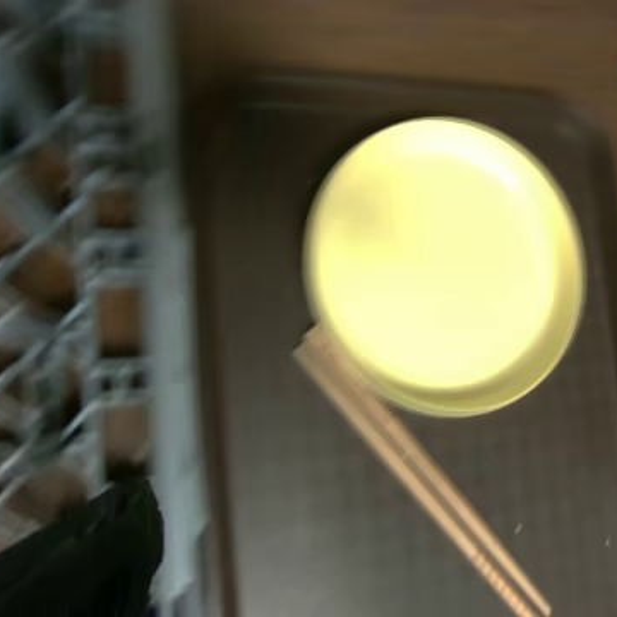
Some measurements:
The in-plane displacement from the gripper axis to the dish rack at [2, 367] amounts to 18.7cm left and 6.9cm down.
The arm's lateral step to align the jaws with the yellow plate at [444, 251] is 3.3cm right.
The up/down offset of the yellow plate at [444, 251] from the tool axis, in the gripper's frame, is 5.4cm down.
